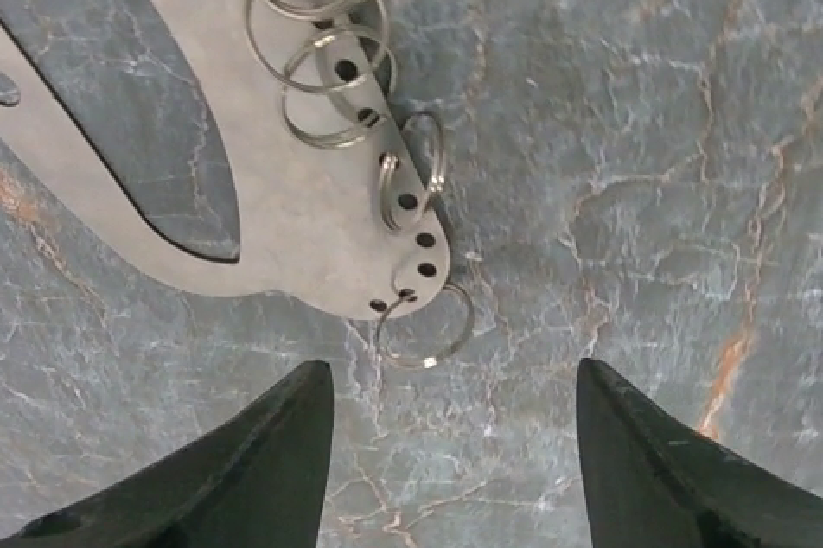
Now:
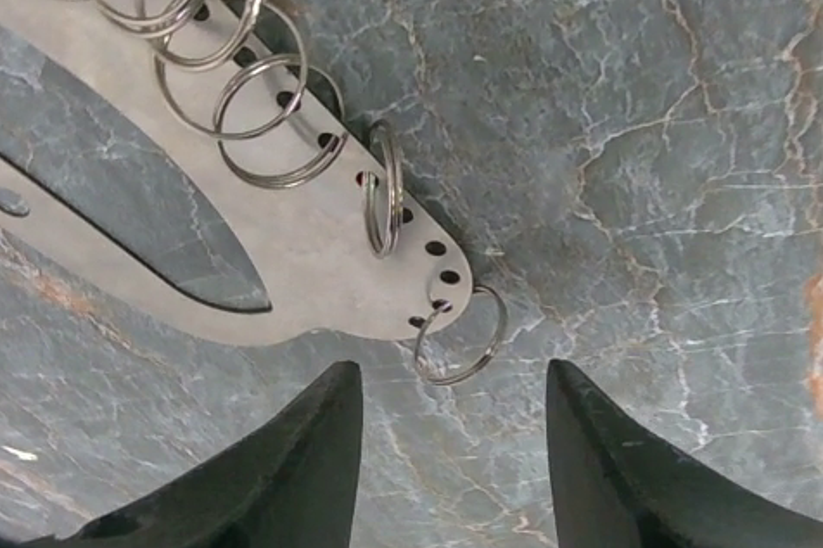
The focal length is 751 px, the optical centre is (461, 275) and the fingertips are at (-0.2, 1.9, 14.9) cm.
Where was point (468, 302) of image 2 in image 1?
[433, 297]
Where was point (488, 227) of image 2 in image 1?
[478, 232]
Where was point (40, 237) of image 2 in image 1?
[16, 132]
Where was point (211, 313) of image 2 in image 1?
[172, 253]
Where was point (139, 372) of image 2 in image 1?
[59, 296]
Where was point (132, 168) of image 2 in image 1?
[152, 89]
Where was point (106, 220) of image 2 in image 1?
[99, 133]
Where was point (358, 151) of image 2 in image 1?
[391, 132]
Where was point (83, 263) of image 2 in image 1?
[53, 170]
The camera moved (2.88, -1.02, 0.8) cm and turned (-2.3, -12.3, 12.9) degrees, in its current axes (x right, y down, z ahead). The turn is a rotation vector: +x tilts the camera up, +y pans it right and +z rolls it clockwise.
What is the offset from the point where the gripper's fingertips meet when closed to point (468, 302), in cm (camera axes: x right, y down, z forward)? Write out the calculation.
Match in image 1: (433, 297)
Lens distortion: small
Without the rotation = (433, 297) rotated by (2.3, 12.3, -12.9) degrees = (597, 255)
Shift in x = 597 - 468 = 129 px
Pixels from centre = 597 - 461 = 136 px
Depth = (focal length * move right - pixels from centre * move ahead) / shift = (751 * 2.88 - 136 * 0.8) / 129 = (2162.88 - 108.8) / 129 = 2054.08 / 129 = 15.9 cm
Right of the camera = (x - centre x) * depth / focal length = (468 - 461) * 15.9 / 751 = 0.1 cm
Down from the camera = (y - centre y) * depth / focal length = (302 - 275) * 15.9 / 751 = 0.6 cm
Offset = (right, down, depth) - fingertips = (0.1, 0.6, 15.9) - (-0.2, 1.9, 14.9) = (0.3, -1.3, 1.0) cm
Between the fingers? no
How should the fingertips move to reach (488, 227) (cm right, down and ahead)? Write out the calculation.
Match in image 1: (478, 232)
Lens distortion: small
Without the rotation = (478, 232) rotated by (2.3, 12.3, -12.9) degrees = (628, 179)
Shift in x = 628 - 488 = 140 px
Pixels from centre = 628 - 461 = 167 px
Depth = (focal length * move right - pixels from centre * move ahead) / shift = (751 * 2.88 - 167 * 0.8) / 140 = (2162.88 - 133.6) / 140 = 2029.28 / 140 = 14.5 cm
Right of the camera = (x - centre x) * depth / focal length = (488 - 461) * 14.5 / 751 = 0.5 cm
Down from the camera = (y - centre y) * depth / focal length = (227 - 275) * 14.5 / 751 = -0.9 cm
Offset = (right, down, depth) - fingertips = (0.5, -0.9, 14.5) - (-0.2, 1.9, 14.9) = (0.7, -2.8, -0.4) cm
Between the fingers? no
